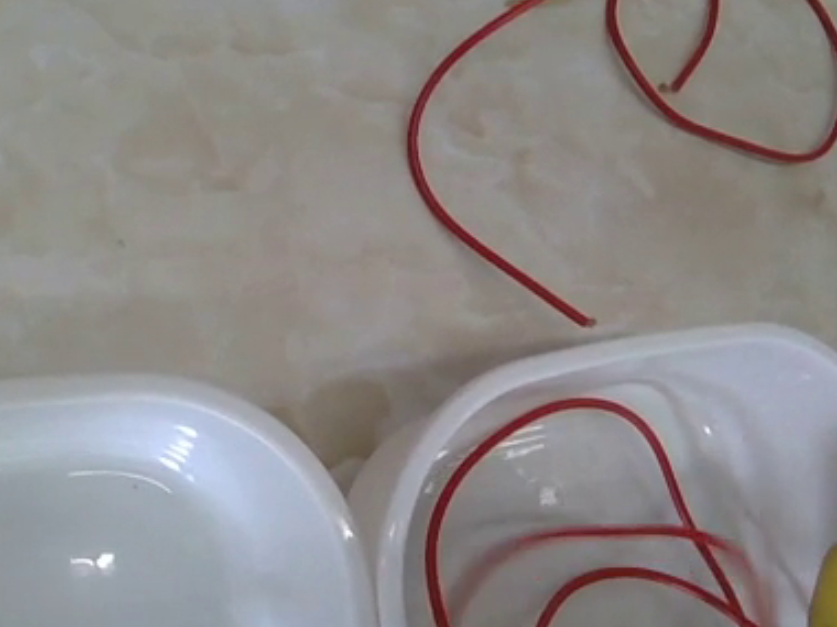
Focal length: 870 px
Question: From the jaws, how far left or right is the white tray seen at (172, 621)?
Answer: Best guess: 53 mm left.

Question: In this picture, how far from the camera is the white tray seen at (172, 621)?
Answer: Somewhere near 219 mm.

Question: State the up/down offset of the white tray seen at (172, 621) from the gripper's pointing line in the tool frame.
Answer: Approximately 105 mm down.

